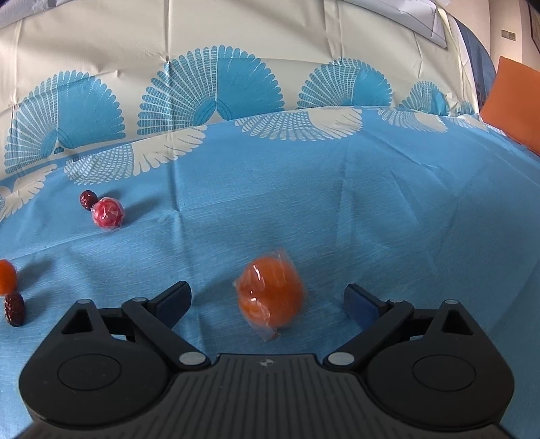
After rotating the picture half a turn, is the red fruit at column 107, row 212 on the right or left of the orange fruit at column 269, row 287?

right

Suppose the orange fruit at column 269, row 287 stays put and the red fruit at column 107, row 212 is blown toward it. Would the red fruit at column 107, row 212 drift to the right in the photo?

yes

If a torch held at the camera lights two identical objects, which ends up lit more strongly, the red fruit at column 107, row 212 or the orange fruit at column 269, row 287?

the orange fruit

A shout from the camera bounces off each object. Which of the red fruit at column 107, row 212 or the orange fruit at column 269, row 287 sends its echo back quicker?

the orange fruit

